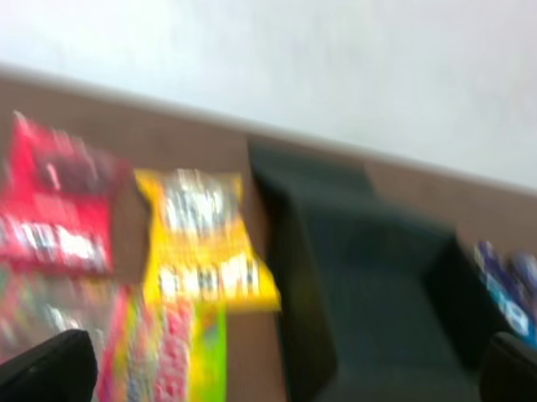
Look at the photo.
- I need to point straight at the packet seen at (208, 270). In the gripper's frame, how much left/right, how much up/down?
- It's 2.5in to the left and 5.3in down in the gripper's frame.
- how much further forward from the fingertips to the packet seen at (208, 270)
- 8.9in ahead.
